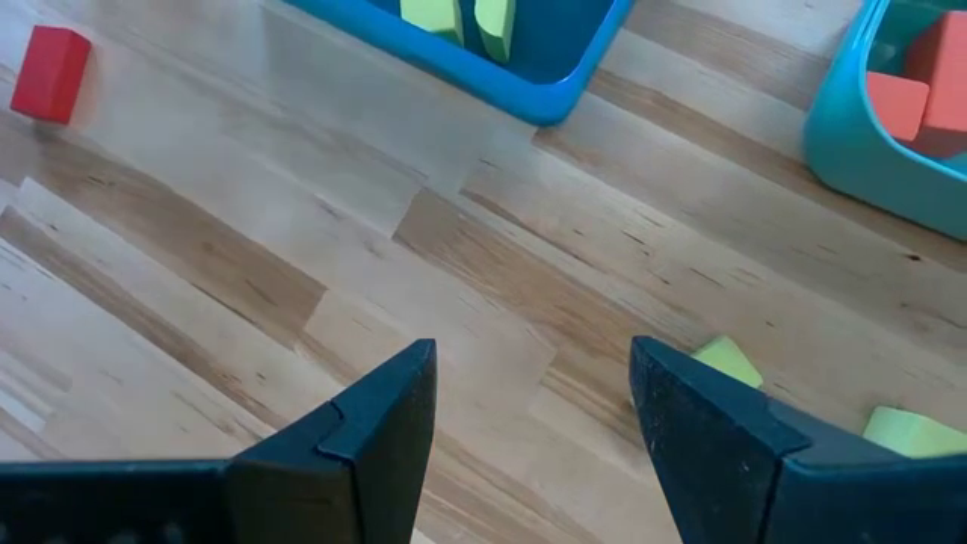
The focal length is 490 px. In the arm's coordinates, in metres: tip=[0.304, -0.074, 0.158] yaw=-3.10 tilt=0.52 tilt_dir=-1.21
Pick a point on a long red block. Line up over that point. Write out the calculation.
Long red block: pixel (934, 67)
Where the gripper would land: (566, 346)
Offset right in the image ≈ 0.180 m
Offset up in the image ≈ 0.134 m
Image right, in the arm's axes = (cos(yaw), sin(yaw)) = (cos(-3.10), sin(-3.10)) = (-0.999, -0.042)
Image up, in the arm's axes = (-sin(yaw), cos(yaw)) = (0.042, -0.999)
Move = offset right × image right + offset up × image up = 0.180 × (-0.999, -0.042) + 0.134 × (0.042, -0.999) = (-0.174, -0.141) m
Target = tip + move = (0.304, -0.074) + (-0.174, -0.141) = (0.130, -0.215) m
Length of the move = √((-0.174)² + (-0.141)²) = 0.224 m
Lined up before moving (within 0.02 m)? 0.224 ≥ 0.02, so no
